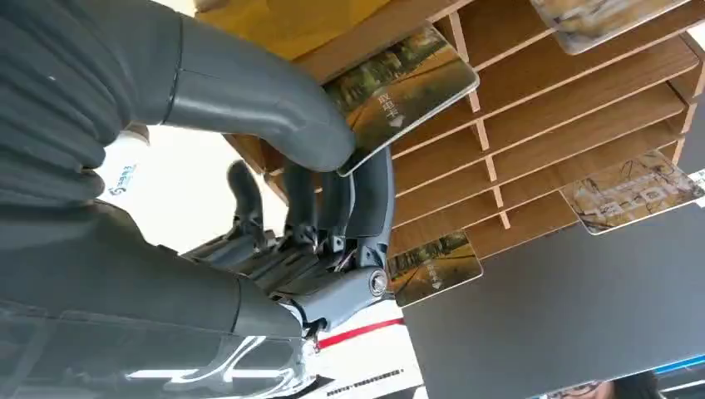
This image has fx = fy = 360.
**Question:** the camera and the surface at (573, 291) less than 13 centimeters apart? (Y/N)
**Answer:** N

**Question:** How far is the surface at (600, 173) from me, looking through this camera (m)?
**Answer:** Estimated at 0.193 meters.

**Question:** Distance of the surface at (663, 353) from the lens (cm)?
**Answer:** Maybe 26.2 centimeters.

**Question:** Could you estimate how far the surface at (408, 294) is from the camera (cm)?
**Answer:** The camera is 21.2 centimeters from the surface at (408, 294).

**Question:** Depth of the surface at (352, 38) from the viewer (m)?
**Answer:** Estimated at 0.131 meters.

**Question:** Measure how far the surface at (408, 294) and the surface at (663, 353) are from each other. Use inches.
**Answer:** Around 8.2 inches.

